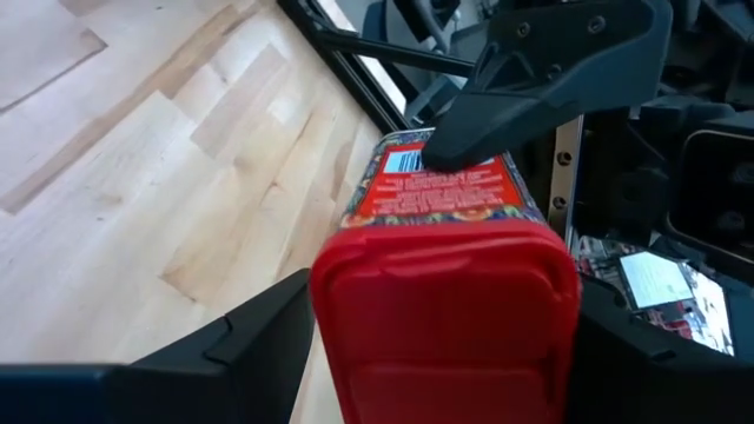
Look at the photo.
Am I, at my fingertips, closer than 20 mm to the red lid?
No

